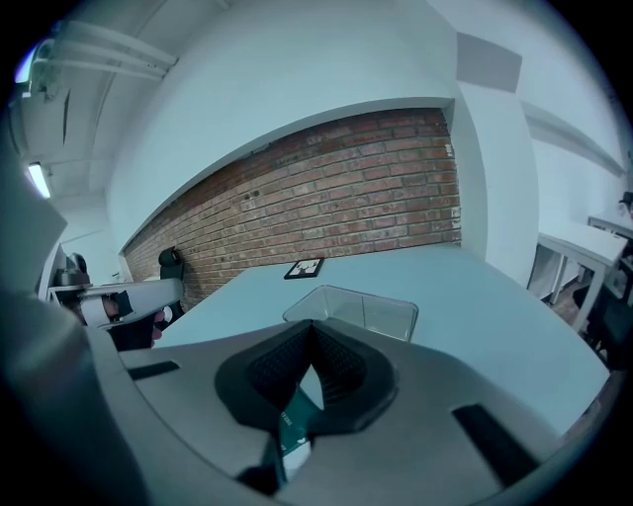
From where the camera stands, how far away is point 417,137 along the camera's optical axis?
514mm

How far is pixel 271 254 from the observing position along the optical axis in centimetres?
89.0

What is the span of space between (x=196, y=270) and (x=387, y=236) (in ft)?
5.040

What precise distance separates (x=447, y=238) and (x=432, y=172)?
33.7 cm

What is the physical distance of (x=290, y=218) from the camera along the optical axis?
0.792 metres

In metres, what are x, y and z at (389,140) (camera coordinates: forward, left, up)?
(0.555, -0.342, 0.501)

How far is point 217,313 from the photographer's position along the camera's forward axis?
479 millimetres

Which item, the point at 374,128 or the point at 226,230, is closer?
the point at 374,128

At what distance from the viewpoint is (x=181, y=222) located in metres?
1.036

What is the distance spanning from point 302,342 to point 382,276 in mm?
485

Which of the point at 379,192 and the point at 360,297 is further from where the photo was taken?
the point at 379,192

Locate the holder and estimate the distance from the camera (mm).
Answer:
(357, 310), 304 mm

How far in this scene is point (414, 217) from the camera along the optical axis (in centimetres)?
63.4

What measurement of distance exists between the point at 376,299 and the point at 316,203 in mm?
587

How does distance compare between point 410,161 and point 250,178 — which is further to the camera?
point 250,178

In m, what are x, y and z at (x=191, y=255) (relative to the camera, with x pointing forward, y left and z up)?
(1.116, 1.102, -0.051)

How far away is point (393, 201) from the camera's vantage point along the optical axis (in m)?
0.638

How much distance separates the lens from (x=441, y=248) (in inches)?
23.04
